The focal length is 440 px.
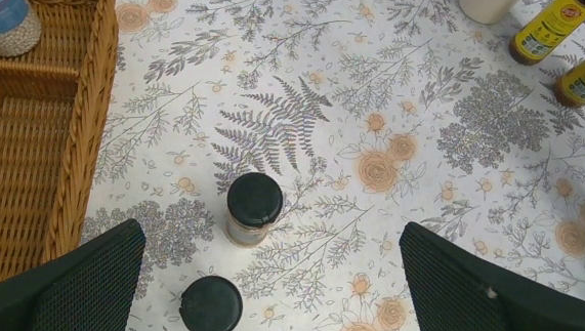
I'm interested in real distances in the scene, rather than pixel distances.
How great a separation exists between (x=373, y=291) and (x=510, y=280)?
0.335 meters

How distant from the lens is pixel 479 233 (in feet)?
1.492

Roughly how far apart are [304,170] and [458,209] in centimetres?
16.5

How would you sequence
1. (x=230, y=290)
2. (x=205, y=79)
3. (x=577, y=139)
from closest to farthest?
(x=230, y=290) → (x=205, y=79) → (x=577, y=139)

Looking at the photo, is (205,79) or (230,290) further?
(205,79)

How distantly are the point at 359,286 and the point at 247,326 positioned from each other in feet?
0.362

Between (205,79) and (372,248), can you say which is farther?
(205,79)

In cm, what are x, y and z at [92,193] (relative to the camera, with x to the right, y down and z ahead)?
(-18.7, 2.6, 40.4)

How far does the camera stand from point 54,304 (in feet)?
0.283

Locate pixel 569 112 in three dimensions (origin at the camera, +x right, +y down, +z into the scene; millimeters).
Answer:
(327, -63, 528)

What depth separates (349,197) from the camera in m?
0.445

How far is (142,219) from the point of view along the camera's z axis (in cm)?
40.3

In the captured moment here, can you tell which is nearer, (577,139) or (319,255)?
(319,255)

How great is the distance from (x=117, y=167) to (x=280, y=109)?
17.4cm

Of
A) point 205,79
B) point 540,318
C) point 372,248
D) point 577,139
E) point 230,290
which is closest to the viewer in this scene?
point 540,318

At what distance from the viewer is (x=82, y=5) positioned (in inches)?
17.98

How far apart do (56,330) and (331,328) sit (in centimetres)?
34.1

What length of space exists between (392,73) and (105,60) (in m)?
0.308

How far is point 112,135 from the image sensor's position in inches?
16.79

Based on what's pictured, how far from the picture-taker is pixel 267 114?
0.463 meters

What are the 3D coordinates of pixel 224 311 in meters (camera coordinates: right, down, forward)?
(-0.045, 0.097, 0.289)

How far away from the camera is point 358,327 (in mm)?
402

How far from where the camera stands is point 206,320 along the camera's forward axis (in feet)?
0.936
